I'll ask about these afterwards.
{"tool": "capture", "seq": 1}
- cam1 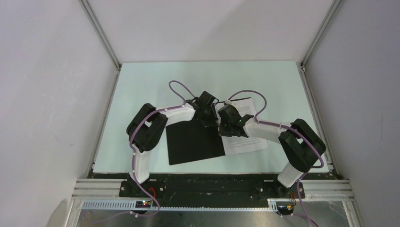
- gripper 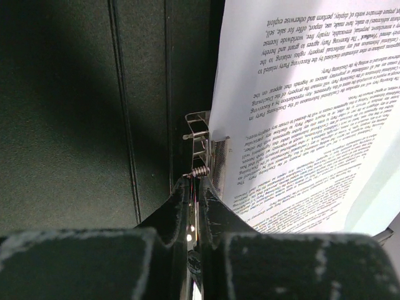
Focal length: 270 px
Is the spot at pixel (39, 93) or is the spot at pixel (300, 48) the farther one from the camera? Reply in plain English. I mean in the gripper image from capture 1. Checking the spot at pixel (39, 93) against the spot at pixel (300, 48), the farther from the camera turns out to be the spot at pixel (300, 48).
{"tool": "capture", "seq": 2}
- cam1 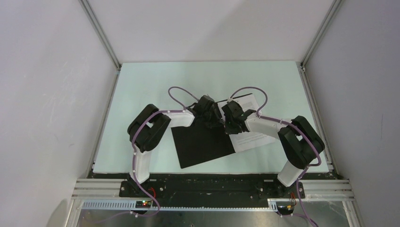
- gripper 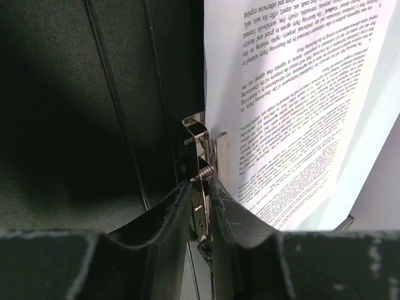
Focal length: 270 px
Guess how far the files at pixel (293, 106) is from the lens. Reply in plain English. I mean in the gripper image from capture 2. The distance from the camera to the files at pixel (293, 106) is 18.6 centimetres.
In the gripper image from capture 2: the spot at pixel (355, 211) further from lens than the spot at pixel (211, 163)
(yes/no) Yes
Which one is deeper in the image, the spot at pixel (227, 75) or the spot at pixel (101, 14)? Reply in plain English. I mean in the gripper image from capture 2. Comparing how far the spot at pixel (101, 14) and the spot at pixel (227, 75) are from the camera, the farther is the spot at pixel (227, 75).
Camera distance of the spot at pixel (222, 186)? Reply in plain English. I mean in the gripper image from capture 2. The photo places the spot at pixel (222, 186) at a depth of 12.8 centimetres.
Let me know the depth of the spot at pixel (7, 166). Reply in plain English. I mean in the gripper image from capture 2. From the lens, the spot at pixel (7, 166) is about 7.9 centimetres away.
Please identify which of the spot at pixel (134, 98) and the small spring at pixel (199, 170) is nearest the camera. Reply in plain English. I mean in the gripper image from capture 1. For the spot at pixel (134, 98) versus the small spring at pixel (199, 170), closer to the camera is the spot at pixel (134, 98).
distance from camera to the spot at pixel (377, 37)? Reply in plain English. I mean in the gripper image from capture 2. From the lens, the spot at pixel (377, 37) is about 23.8 centimetres away.
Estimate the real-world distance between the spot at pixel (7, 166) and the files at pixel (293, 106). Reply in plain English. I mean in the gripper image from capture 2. Measured in 3D, the distance from the spot at pixel (7, 166) to the files at pixel (293, 106) is 16.6 centimetres.
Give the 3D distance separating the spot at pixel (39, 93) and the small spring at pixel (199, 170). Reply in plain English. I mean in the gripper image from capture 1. Going straight from the spot at pixel (39, 93) to the small spring at pixel (199, 170) covers 8.7 centimetres.
